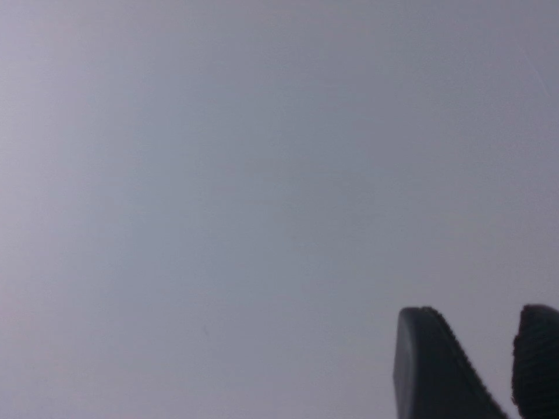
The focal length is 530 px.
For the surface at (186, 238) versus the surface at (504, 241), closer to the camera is the surface at (504, 241).
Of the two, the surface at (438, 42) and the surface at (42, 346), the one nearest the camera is the surface at (438, 42).
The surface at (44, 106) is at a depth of 19.9 in.
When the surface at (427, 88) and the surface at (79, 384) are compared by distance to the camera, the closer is the surface at (427, 88).
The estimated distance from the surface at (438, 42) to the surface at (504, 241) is 6.3 in.
